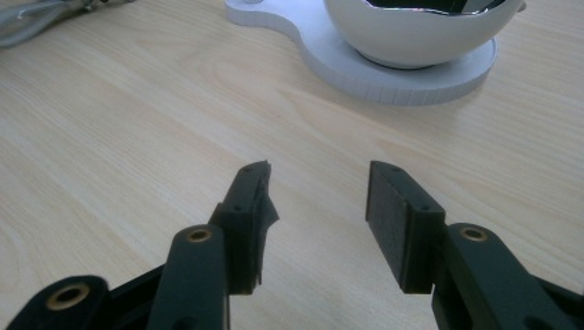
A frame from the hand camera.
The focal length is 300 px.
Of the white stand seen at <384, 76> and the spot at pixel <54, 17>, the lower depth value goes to the white stand seen at <384, 76>.
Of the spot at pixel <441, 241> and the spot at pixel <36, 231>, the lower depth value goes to the spot at pixel <441, 241>.
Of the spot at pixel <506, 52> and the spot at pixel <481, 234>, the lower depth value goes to the spot at pixel <481, 234>.
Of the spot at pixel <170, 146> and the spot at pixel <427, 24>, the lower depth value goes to the spot at pixel <427, 24>.
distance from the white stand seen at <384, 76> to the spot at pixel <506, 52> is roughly 13.3 cm
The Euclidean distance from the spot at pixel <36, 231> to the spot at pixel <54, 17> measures 24.6 cm.
